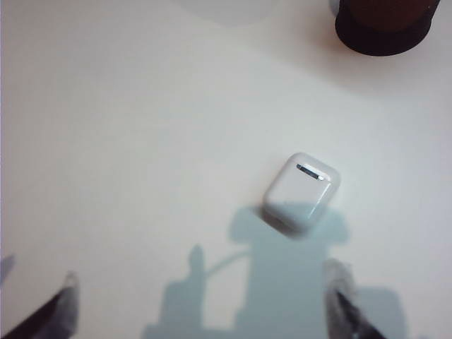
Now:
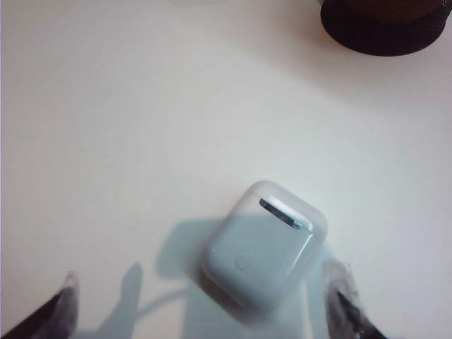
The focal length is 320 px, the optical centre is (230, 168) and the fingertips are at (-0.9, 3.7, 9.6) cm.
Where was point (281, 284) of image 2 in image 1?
[312, 212]
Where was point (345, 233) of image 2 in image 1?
[353, 182]
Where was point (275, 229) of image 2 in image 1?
[307, 182]
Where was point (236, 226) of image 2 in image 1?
[283, 181]
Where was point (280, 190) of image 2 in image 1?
[309, 158]
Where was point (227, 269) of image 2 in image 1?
[279, 206]
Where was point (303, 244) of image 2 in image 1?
[324, 189]
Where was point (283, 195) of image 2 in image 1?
[311, 161]
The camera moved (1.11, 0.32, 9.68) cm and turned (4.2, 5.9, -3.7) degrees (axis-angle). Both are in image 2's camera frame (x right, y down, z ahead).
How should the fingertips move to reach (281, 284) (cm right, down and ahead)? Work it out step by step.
Same point in image 1: (312, 212)
Lens distortion: small
Without the rotation = (312, 212) rotated by (-4.2, -5.9, 3.7) degrees = (275, 239)
Disparity in y = 239 - 284 = -45 px
Pixels from centre = 239 - 168 = 71 px
Depth = (focal length × move down - pixels from centre × move ahead) / disparity = (320 × 0.32 - 71 × 9.68) / (-45) = (102.4 - 687.28) / (-45) = -584.88 / (-45) = 13.0 cm
Right of the camera = (x - centre x) × depth / focal length = (281 - 230) × 13.0 / 320 = 2.1 cm
Down from the camera = (y - centre y) × depth / focal length = (284 - 168) × 13.0 / 320 = 4.7 cm
Offset = (right, down, depth) - fingertips = (2.1, 4.7, 13.0) - (-0.9, 3.7, 9.6) = (3.0, 1.0, 3.4) cm
Would closing now pinch that exact spot? no
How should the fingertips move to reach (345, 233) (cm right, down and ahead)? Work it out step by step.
Same point in image 1: (353, 182)
Lens distortion: small
Without the rotation = (353, 182) rotated by (-4.2, -5.9, 3.7) degrees = (315, 211)
Disparity in x = 315 - 345 = -30 px
Pixels from centre = 315 - 230 = 85 px
Depth = (focal length × move right - pixels from centre × move ahead) / disparity = (320 × 1.11 - 85 × 9.68) / (-30) = (355.2 - 822.8) / (-30) = -467.6 / (-30) = 15.6 cm
Right of the camera = (x - centre x) × depth / focal length = (345 - 230) × 15.6 / 320 = 5.6 cm
Down from the camera = (y - centre y) × depth / focal length = (233 - 168) × 15.6 / 320 = 3.2 cm
Offset = (right, down, depth) - fingertips = (5.6, 3.2, 15.6) - (-0.9, 3.7, 9.6) = (6.5, -0.5, 6.0) cm
Would closing now pinch that exact spot? no
